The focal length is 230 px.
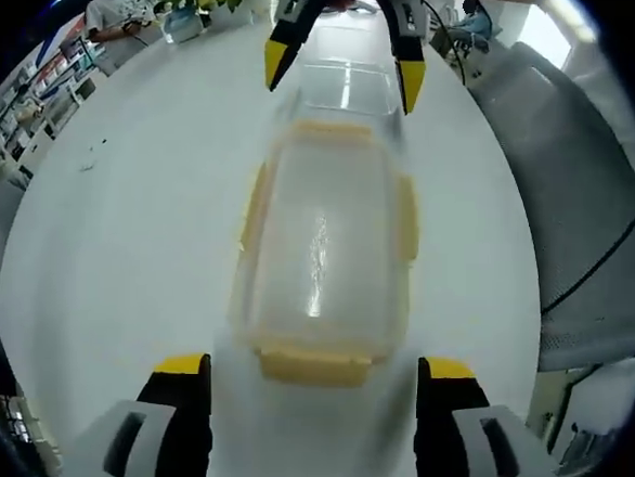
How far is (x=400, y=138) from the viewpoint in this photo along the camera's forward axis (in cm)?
20.6

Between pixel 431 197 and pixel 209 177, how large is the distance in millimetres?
196

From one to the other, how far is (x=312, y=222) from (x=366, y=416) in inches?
5.59

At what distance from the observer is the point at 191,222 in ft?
0.550

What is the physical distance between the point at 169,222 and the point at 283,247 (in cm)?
10.6

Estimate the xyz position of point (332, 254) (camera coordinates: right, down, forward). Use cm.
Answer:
(1.0, 1.1, 15.7)

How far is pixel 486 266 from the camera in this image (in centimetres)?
15.4

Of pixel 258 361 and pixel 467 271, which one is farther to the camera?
pixel 467 271

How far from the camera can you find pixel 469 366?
123mm

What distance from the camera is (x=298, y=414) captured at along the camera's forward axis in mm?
114

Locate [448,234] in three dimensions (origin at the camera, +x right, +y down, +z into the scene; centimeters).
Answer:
(10.6, -0.4, 16.5)

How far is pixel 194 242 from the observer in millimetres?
161

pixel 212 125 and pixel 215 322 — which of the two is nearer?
pixel 215 322

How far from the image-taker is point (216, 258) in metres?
0.156

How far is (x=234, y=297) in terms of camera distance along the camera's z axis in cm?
14.5

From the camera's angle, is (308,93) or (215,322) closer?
(215,322)

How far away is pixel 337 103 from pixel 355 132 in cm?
5.6
